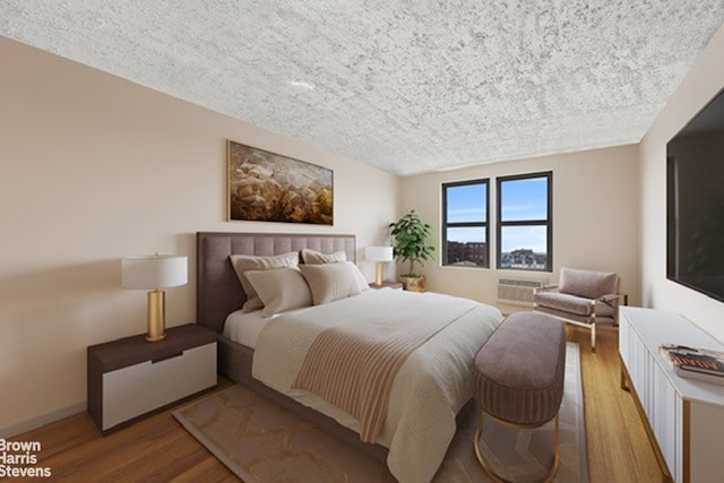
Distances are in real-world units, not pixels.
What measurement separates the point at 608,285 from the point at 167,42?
16.5 feet

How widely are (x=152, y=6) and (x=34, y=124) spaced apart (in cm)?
121

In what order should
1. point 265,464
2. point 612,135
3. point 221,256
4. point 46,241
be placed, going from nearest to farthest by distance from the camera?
point 265,464
point 46,241
point 221,256
point 612,135

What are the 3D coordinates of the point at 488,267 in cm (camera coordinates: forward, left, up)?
(479, -218, -45)

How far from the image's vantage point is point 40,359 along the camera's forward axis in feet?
6.17

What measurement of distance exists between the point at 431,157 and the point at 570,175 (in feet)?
6.65

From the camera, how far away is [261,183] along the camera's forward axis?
319cm

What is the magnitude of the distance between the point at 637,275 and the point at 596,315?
1.06 meters

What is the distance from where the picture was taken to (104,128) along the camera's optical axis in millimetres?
2137

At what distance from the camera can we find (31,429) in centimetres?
184

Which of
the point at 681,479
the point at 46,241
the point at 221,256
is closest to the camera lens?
the point at 681,479

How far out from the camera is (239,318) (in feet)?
8.33

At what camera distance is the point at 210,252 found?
267 centimetres

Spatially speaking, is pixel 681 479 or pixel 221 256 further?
pixel 221 256

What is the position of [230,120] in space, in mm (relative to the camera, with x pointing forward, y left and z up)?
(2908, 1383, 1270)

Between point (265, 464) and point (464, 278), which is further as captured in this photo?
point (464, 278)

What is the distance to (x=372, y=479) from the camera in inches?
58.9

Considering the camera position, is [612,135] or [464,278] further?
[464,278]

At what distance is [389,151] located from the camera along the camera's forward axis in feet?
13.1

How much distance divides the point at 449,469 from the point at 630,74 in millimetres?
3048

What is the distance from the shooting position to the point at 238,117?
2.92 meters

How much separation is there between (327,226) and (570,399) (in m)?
3.21

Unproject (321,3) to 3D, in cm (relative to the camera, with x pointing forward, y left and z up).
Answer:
(151, 22, 129)
